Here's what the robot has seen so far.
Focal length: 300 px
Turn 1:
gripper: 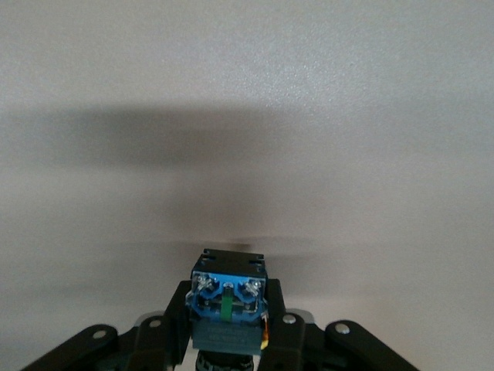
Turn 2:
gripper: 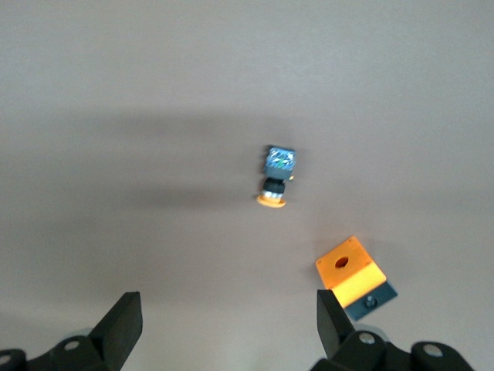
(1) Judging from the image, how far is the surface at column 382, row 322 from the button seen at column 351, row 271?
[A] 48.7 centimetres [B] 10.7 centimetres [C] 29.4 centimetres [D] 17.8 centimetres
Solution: [D] 17.8 centimetres
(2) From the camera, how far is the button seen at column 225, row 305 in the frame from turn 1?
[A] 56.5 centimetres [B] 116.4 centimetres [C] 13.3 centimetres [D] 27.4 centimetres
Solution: [C] 13.3 centimetres
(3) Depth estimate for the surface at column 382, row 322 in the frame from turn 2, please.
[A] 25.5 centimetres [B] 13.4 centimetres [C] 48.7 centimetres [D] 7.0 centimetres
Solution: [C] 48.7 centimetres
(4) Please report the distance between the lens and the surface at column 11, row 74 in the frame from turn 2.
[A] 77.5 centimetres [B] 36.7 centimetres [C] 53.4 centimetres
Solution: [B] 36.7 centimetres
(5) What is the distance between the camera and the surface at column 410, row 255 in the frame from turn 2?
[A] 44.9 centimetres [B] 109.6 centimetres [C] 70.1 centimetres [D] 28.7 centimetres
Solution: [A] 44.9 centimetres
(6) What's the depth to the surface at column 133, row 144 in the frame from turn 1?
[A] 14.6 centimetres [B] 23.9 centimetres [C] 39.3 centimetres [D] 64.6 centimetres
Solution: [A] 14.6 centimetres
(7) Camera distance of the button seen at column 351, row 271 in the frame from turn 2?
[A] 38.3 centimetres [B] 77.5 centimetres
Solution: [A] 38.3 centimetres
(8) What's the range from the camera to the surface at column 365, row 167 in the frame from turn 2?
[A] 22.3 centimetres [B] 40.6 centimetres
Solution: [B] 40.6 centimetres
